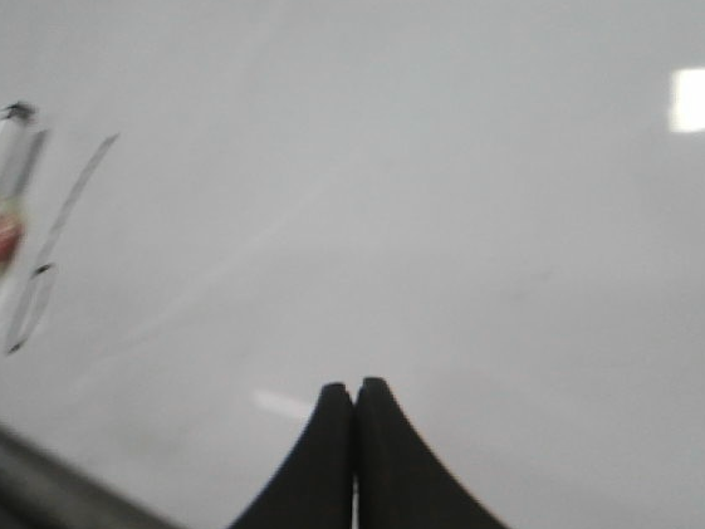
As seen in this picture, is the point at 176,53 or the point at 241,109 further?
the point at 176,53

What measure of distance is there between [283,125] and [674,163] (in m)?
0.141

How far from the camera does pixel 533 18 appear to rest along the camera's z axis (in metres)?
0.192

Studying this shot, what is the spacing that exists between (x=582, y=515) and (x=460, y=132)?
11.5cm

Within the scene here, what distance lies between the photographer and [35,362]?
294 millimetres

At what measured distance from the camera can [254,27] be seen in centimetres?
26.7

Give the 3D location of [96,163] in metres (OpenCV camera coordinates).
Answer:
(-0.129, -0.051, 0.311)

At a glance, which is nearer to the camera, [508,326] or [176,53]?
[508,326]

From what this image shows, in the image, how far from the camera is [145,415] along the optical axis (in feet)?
0.795

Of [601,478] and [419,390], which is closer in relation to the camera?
[601,478]

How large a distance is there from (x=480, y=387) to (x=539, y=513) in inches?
1.34

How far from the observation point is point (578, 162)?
17.2 centimetres

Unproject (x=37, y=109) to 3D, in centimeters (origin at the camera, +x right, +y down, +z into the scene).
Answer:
(-18.4, -9.0, 36.2)

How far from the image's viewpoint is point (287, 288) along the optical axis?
219 millimetres

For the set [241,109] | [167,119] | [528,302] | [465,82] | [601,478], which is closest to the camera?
[601,478]

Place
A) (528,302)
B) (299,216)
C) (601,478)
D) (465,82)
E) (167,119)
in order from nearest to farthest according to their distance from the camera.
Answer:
1. (601,478)
2. (528,302)
3. (465,82)
4. (299,216)
5. (167,119)

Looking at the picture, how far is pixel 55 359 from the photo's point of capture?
0.286 m

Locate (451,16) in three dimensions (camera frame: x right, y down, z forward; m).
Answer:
(0.034, -0.084, 0.209)

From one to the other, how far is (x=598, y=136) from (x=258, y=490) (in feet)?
0.497

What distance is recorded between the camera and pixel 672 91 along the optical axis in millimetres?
163

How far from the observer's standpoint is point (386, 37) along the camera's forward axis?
0.223 meters

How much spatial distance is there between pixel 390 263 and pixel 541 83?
7.1 cm

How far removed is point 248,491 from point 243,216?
0.101 meters
